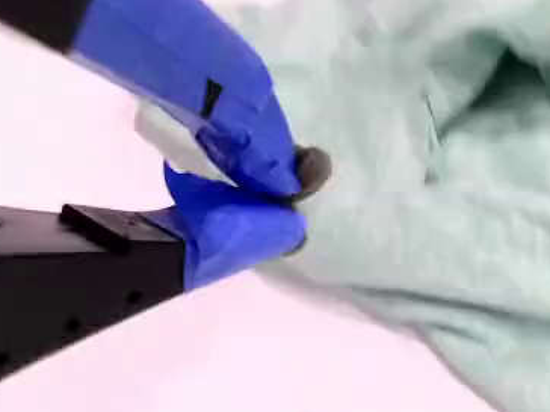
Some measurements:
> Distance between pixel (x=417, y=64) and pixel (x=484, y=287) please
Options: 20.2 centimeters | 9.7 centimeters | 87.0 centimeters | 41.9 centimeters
9.7 centimeters
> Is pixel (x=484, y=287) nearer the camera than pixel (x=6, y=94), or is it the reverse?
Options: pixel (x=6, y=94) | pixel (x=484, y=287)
pixel (x=484, y=287)
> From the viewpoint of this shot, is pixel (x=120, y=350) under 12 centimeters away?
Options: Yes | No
No
